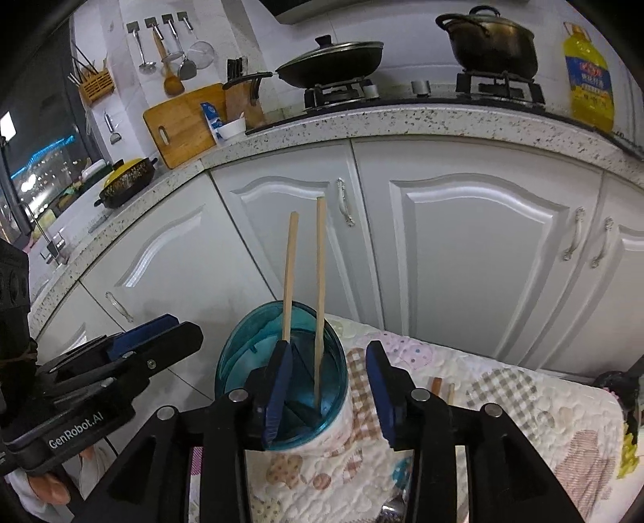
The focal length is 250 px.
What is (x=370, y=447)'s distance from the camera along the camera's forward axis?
22.9cm

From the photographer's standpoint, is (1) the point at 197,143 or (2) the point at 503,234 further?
(1) the point at 197,143

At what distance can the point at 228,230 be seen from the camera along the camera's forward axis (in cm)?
72.9

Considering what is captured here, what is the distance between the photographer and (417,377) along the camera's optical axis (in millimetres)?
273

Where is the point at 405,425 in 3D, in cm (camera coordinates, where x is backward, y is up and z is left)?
(-7.2, -4.8, -2.8)

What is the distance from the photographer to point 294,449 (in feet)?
0.512

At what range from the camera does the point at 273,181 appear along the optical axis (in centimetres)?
52.9

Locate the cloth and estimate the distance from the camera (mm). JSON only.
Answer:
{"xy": [523, 402], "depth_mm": 197}

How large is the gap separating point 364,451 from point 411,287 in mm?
414

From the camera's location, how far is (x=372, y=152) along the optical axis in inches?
14.68

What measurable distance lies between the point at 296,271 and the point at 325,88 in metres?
0.553

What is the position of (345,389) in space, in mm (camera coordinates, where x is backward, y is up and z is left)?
(-172, -76, -16)

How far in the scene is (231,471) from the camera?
49 millimetres

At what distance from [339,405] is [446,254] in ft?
1.276

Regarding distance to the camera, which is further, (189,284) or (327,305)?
(327,305)

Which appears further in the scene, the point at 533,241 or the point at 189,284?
the point at 189,284

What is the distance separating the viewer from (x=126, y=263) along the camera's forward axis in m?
0.466

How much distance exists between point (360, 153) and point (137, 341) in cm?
41.5
